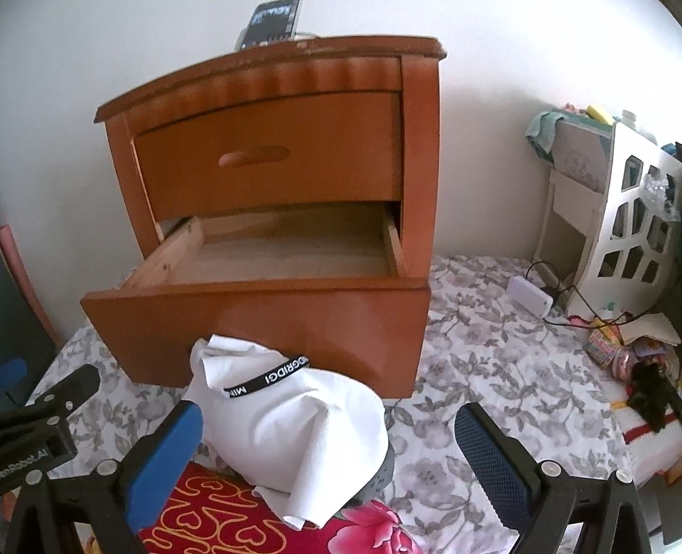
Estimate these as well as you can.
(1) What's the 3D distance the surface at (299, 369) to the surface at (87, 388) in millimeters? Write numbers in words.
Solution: one hundred seventy-four millimetres
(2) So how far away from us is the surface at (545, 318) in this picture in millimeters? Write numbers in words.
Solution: five hundred seventy-two millimetres
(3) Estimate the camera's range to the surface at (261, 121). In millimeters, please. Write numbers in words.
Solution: three hundred forty-five millimetres
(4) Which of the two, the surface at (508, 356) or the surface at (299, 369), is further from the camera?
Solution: the surface at (508, 356)
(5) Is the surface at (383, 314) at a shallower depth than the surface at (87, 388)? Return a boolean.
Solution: false
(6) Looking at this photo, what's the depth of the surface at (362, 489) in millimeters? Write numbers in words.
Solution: two hundred two millimetres
